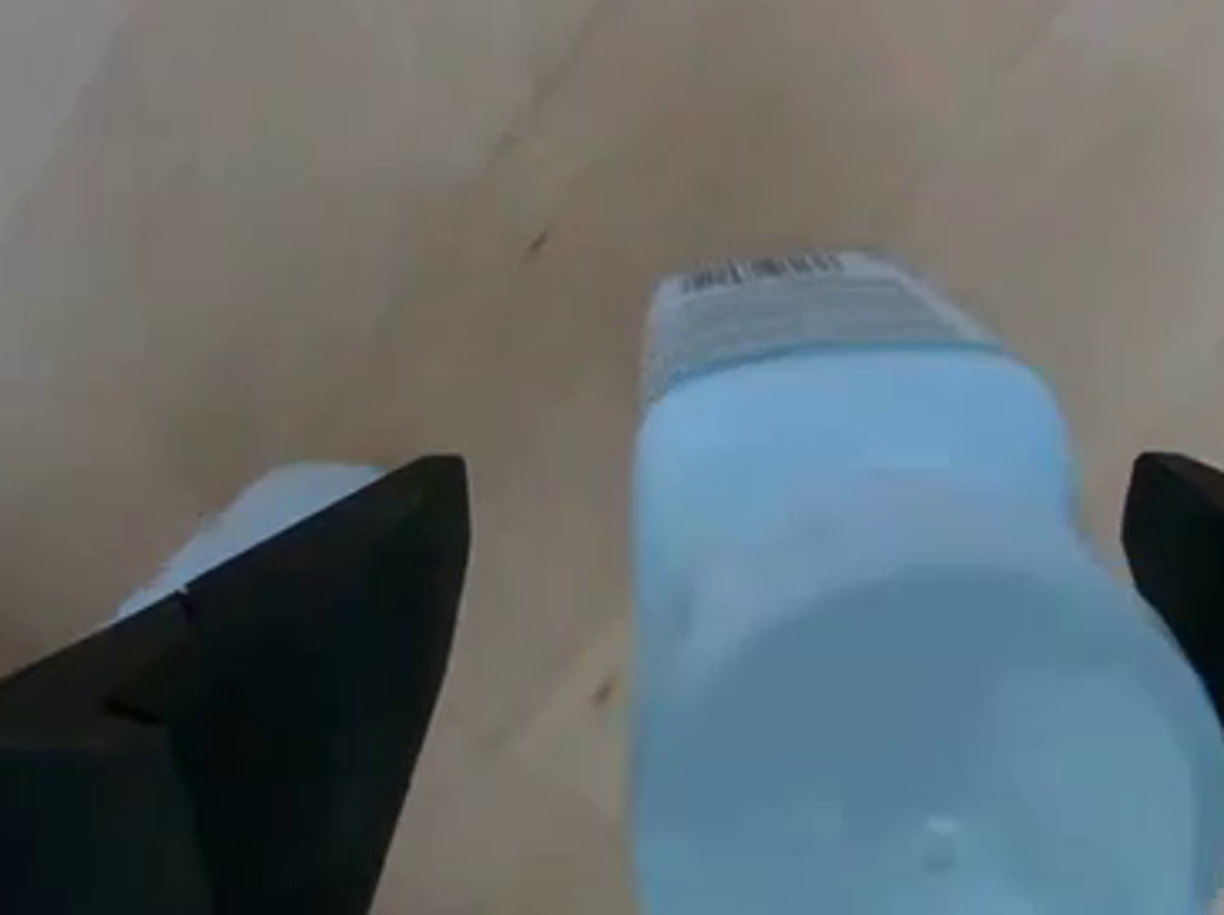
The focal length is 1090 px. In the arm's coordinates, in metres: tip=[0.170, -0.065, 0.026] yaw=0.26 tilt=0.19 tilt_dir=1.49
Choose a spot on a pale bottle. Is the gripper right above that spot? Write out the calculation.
Pale bottle: at (897, 615)
Going straight down, the gripper lands at: (790, 512)
Offset right in the picture ~ -0.001 m
Offset up in the picture ~ 0.009 m (as if seen from straight overhead; perspective puts the point's pixel below the landing spot)
Picture right, in the arm's axes = (cos(yaw), sin(yaw)) = (cos(0.26), sin(0.26)) = (0.966, 0.257)
Picture up, in the arm's axes = (-sin(yaw), cos(yaw)) = (-0.257, 0.966)
Move = offset right * picture right + offset up * picture up = -0.001 * (0.966, 0.257) + 0.009 * (-0.257, 0.966) = (-0.003, 0.008) m
New position = tip + move = (0.170, -0.065) + (-0.003, 0.008) = (0.167, -0.057) m
Length of the move = sqrt((-0.003)**2 + 0.008**2) = 0.009 m
Lined up (within 0.02 m)? 0.009 < 0.02, so yes
